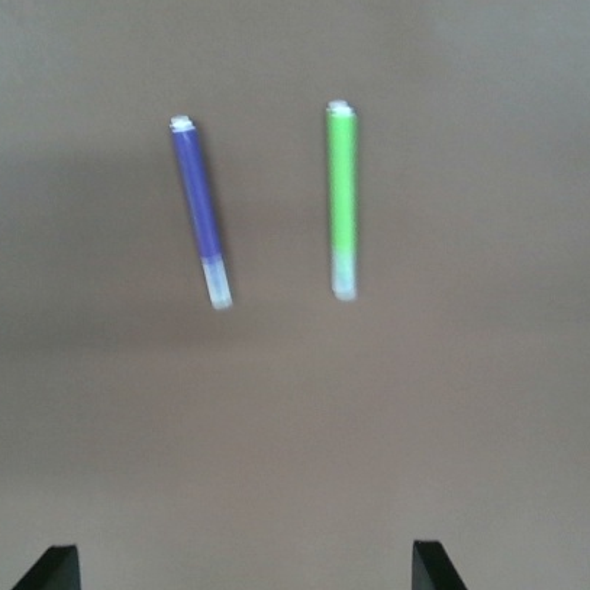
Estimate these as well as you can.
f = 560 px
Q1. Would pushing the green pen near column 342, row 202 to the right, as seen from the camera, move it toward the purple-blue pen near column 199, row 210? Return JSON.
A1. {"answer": "no"}

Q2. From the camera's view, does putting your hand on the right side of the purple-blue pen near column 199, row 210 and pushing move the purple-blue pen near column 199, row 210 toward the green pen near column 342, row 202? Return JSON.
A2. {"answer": "no"}

